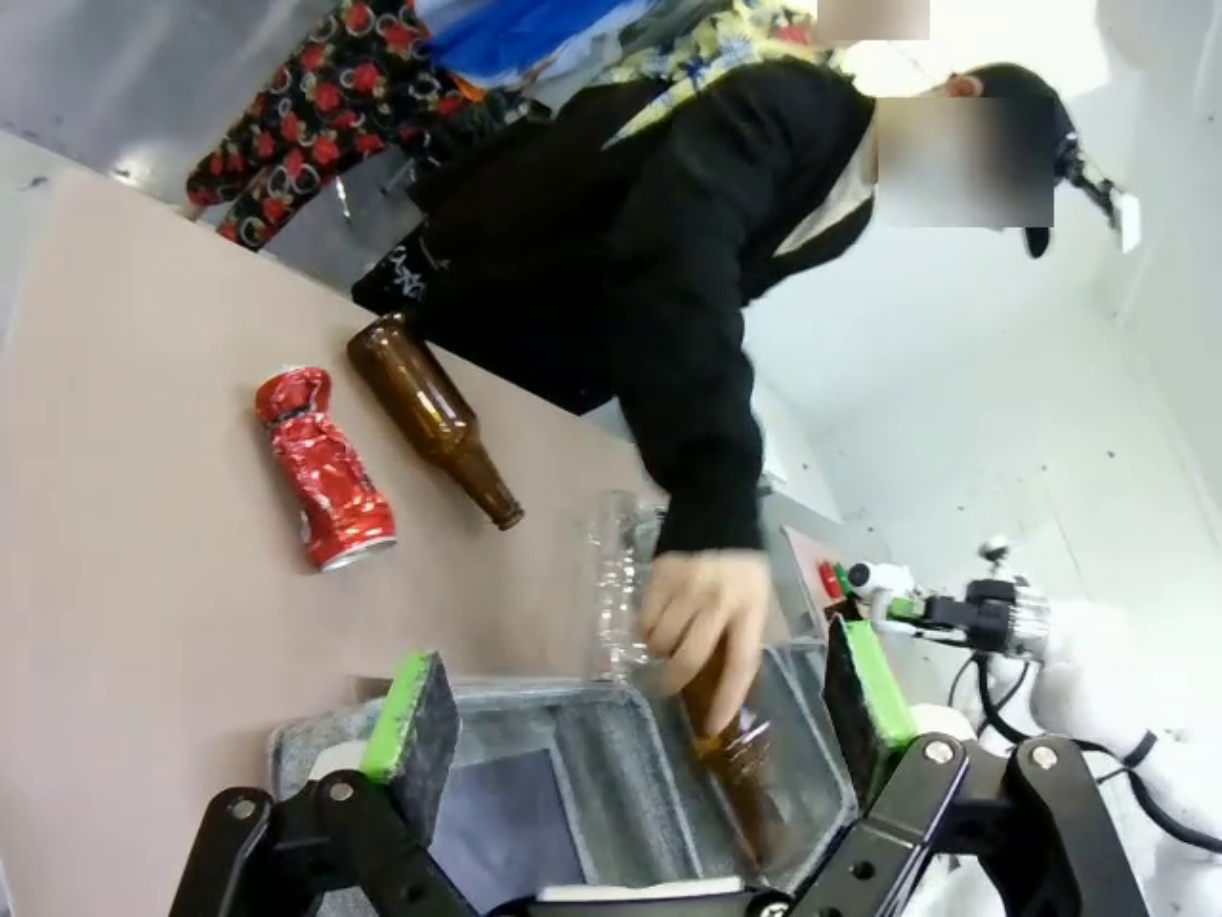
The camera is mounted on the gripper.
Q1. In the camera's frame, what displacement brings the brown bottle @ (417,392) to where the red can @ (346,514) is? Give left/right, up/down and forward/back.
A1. Left 1.0 centimeters, down 8.5 centimeters and back 11.7 centimeters

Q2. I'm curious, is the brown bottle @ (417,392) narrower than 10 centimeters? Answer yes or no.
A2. Yes

